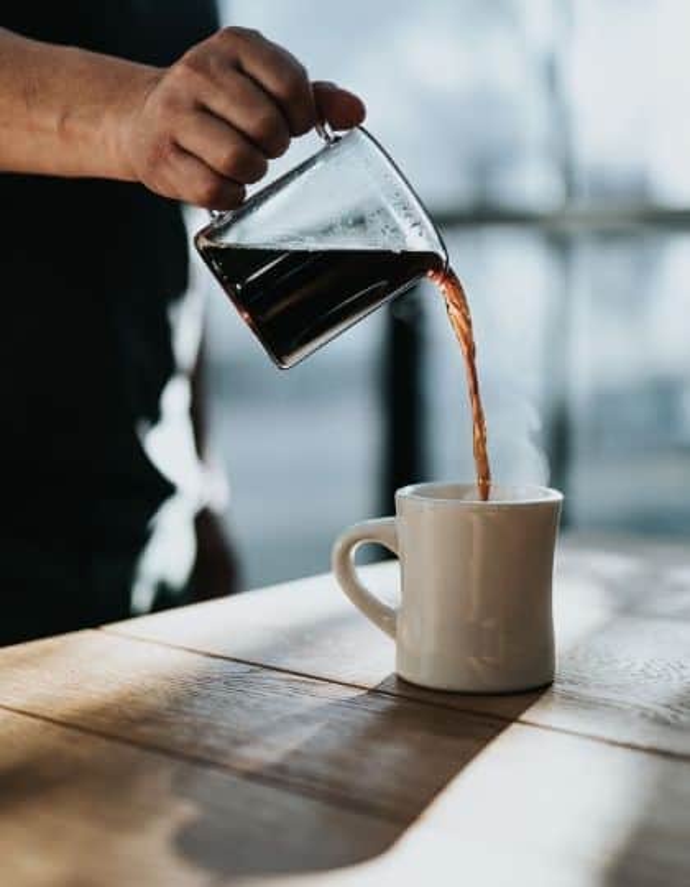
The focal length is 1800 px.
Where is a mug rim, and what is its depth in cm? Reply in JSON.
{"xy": [521, 501], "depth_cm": 85.9}
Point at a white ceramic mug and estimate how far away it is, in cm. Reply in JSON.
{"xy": [465, 585], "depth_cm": 85.3}
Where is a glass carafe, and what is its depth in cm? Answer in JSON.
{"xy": [322, 247], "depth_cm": 87.8}
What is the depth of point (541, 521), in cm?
85.9
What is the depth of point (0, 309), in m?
1.152
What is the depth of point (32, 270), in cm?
116.2
